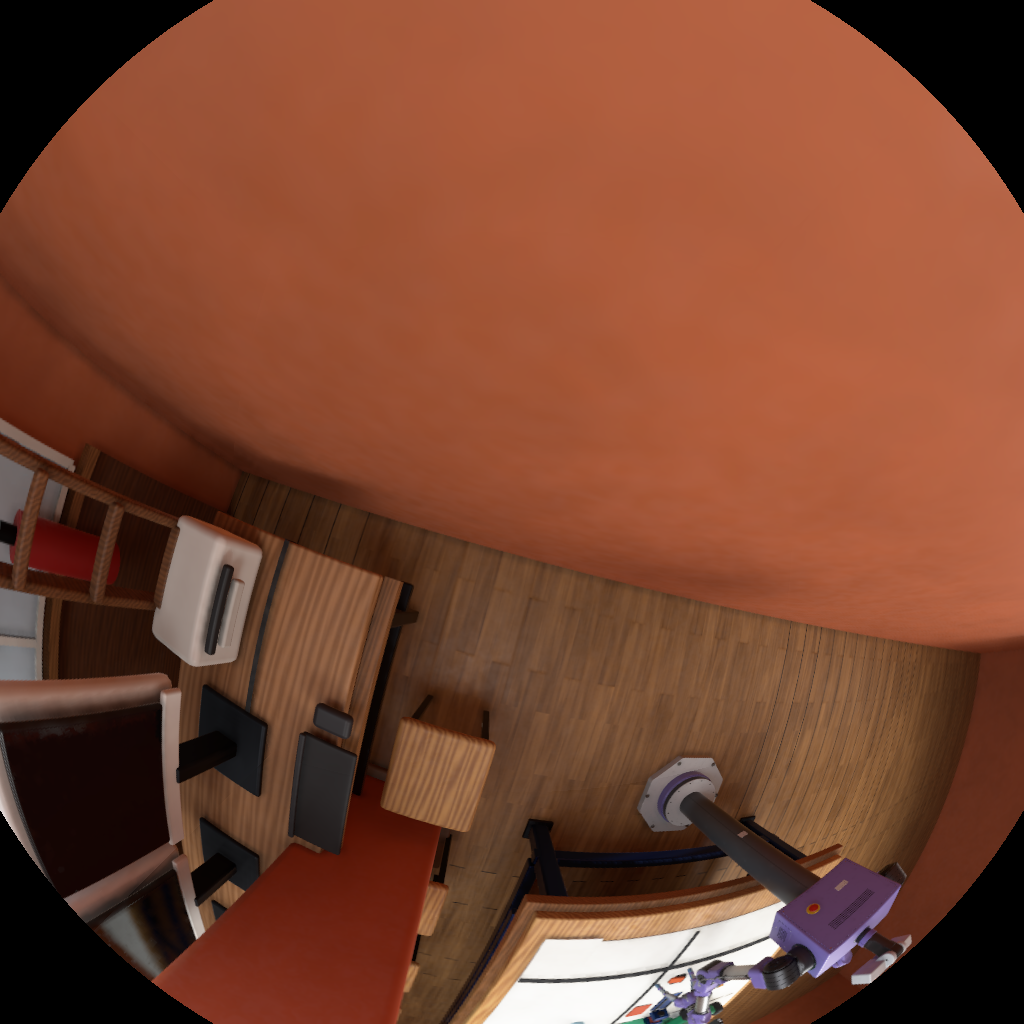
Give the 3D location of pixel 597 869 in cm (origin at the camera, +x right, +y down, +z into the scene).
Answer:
(49.3, 206.3, 127.6)

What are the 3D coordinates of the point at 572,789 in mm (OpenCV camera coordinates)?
(312, 1430, 1435)

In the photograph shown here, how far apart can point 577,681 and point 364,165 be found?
1856 millimetres

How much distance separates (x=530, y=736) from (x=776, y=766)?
5.705 feet

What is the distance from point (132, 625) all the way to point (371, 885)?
5.097 ft

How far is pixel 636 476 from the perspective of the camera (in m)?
0.591

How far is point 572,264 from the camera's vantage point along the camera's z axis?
0.245 meters

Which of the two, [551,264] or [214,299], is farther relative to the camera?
[214,299]

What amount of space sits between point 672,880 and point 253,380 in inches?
123.43

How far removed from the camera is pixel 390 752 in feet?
4.730

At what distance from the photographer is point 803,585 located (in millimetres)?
925

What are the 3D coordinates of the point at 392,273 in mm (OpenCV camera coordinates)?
(-120, -240, 291)

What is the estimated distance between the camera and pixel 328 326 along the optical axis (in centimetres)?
38.9

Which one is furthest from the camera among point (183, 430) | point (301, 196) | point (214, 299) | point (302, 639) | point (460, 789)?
point (183, 430)

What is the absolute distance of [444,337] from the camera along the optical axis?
14.90 inches

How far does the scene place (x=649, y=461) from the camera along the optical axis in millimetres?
529

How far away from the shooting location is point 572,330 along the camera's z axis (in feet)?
1.056

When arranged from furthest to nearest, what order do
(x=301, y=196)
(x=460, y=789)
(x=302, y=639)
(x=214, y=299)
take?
(x=460, y=789), (x=302, y=639), (x=214, y=299), (x=301, y=196)

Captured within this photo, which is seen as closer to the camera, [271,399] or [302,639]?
[271,399]

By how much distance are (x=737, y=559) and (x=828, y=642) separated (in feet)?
6.351

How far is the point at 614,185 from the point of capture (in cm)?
16.4

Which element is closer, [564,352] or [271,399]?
[564,352]

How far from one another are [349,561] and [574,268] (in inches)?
68.76
